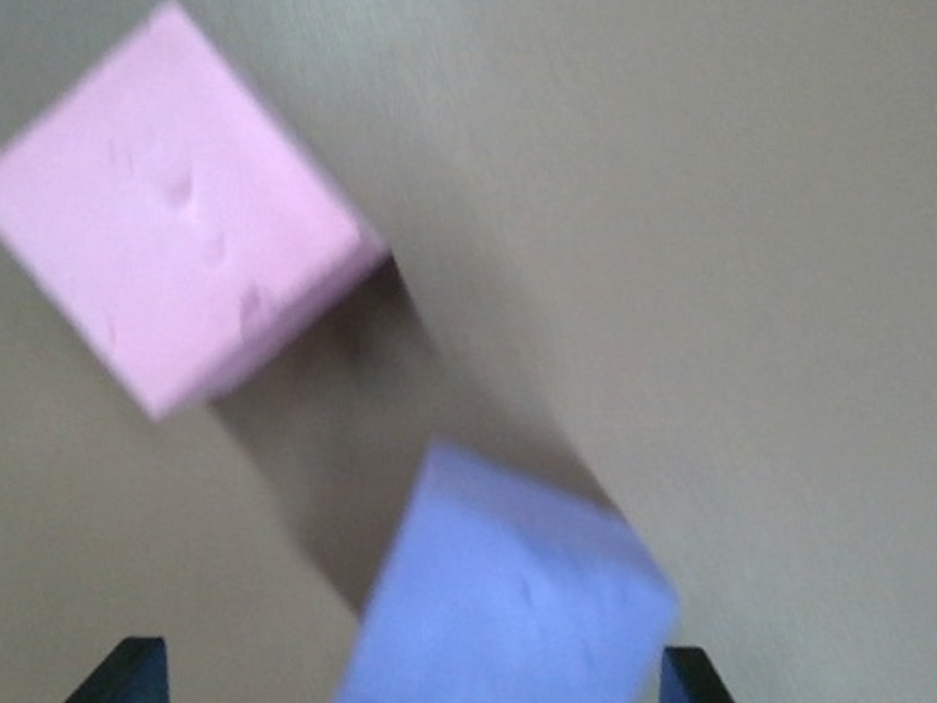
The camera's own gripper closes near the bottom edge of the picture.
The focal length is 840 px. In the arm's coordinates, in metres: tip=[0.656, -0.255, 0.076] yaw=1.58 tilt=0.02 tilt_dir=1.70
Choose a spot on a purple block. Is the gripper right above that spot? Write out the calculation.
Purple block: at (520, 613)
Where the gripper would land: (419, 643)
Gap right in the image ≈ 0.023 m
Gap up in the image ≈ 0.007 m
Image right, in the arm's axes = (cos(yaw), sin(yaw)) = (cos(1.58), sin(1.58)) = (-0.009, 1.000)
Image up, in the arm's axes = (-sin(yaw), cos(yaw)) = (-1.000, -0.009)
Move = gap right × image right + gap up × image up = 0.023 × (-0.009, 1.000) + 0.007 × (-1.000, -0.009) = (-0.007, 0.023) m
New position = tip + move = (0.656, -0.255) + (-0.007, 0.023) = (0.649, -0.232) m
Distance to move = √((-0.007)² + 0.023²) = 0.024 m
Lined up (within 0.02 m)? 0.024 ≥ 0.02, so no
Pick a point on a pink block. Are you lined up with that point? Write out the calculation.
Pink block: at (154, 202)
Where the gripper would land: (419, 643)
Gap right in the image ≈ -0.052 m
Gap up in the image ≈ 0.097 m
Image right, in the arm's axes = (cos(yaw), sin(yaw)) = (cos(1.58), sin(1.58)) = (-0.009, 1.000)
Image up, in the arm's axes = (-sin(yaw), cos(yaw)) = (-1.000, -0.009)
Move = gap right × image right + gap up × image up = -0.052 × (-0.009, 1.000) + 0.097 × (-1.000, -0.009) = (-0.097, -0.053) m
New position = tip + move = (0.656, -0.255) + (-0.097, -0.053) = (0.559, -0.308) m
Distance to move = √((-0.097)² + (-0.053)²) = 0.111 m
Lined up (within 0.02 m)? 0.111 ≥ 0.02, so no
